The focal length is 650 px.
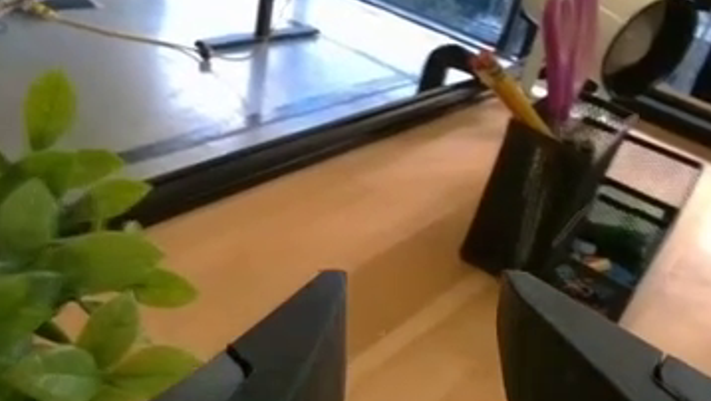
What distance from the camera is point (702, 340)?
0.391 m

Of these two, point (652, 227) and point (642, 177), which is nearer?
point (652, 227)

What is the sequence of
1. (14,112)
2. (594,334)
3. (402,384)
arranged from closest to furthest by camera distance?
(594,334)
(402,384)
(14,112)

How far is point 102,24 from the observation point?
2948 mm

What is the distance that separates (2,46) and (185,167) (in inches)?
101.40

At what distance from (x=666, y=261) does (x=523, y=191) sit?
16.5 centimetres

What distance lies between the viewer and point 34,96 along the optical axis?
17.9 centimetres

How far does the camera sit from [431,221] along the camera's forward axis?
441 millimetres

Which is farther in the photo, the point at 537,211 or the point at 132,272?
the point at 537,211

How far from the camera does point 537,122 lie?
1.160 feet

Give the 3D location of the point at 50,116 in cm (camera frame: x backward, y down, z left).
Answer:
(-18.0, -2.4, 8.6)

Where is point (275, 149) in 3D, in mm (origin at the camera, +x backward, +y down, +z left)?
(-444, -35, 56)

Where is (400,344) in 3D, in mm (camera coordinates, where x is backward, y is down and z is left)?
(-331, 74, -23)

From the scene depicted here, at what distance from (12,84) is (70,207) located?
7.978 ft

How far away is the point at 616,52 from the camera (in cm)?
62.2

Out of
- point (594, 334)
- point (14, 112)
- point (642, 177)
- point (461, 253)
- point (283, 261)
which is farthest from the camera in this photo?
point (14, 112)

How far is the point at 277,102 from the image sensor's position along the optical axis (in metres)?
2.651

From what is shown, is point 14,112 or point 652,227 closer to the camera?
point 652,227

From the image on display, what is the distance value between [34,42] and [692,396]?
2.973 m

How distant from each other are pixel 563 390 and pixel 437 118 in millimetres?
534

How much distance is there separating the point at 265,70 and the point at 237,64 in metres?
0.126

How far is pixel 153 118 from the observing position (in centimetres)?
230.8

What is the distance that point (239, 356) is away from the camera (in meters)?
0.074
